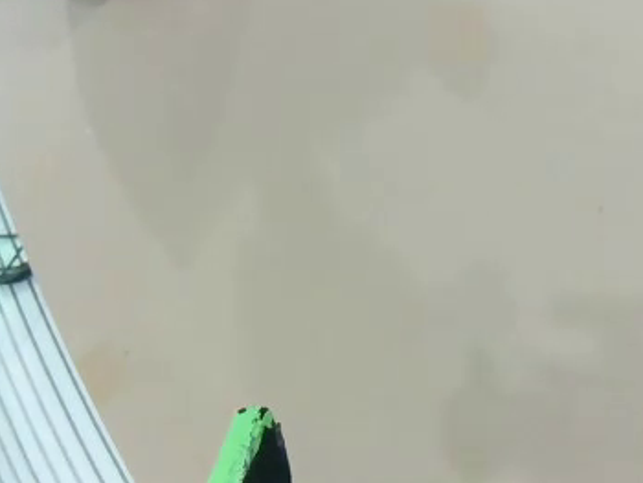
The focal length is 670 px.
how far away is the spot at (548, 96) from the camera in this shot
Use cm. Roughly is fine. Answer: The camera is 44 centimeters from the spot at (548, 96).
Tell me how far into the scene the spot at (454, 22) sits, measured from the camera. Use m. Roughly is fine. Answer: Roughly 0.47 meters.
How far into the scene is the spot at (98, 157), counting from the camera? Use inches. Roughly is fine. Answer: Maybe 21 inches.
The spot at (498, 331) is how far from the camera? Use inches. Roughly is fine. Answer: 16 inches from the camera.
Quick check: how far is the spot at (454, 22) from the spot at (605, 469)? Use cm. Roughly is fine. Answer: It's about 33 centimeters.
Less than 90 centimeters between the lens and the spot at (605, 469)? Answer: yes
